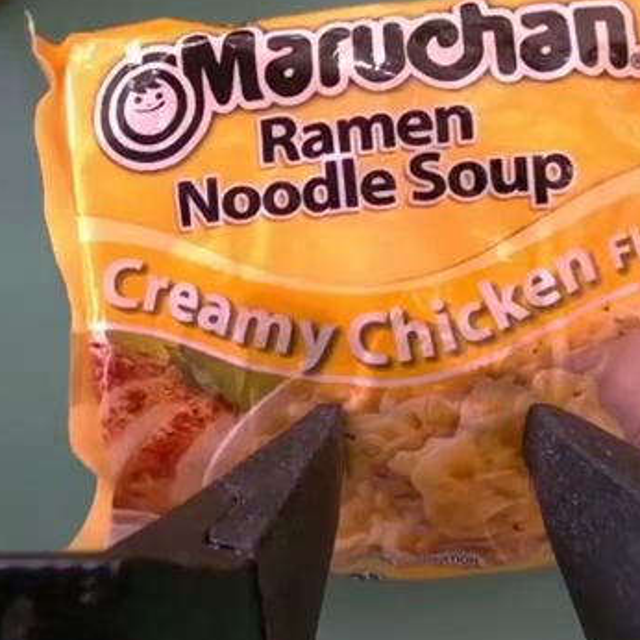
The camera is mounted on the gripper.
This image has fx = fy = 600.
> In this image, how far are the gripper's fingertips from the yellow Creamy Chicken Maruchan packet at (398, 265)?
3.2 centimeters.
